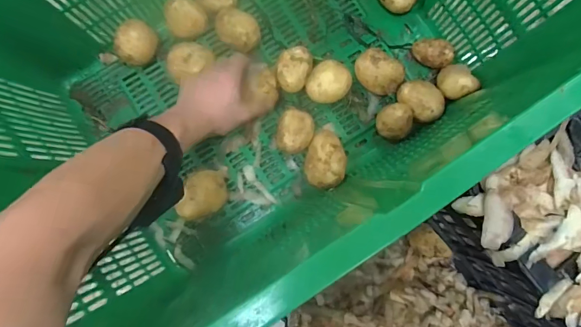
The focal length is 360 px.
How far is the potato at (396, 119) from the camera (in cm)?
58.8
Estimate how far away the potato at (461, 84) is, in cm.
57.9
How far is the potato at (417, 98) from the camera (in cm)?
59.6
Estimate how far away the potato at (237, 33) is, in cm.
58.4
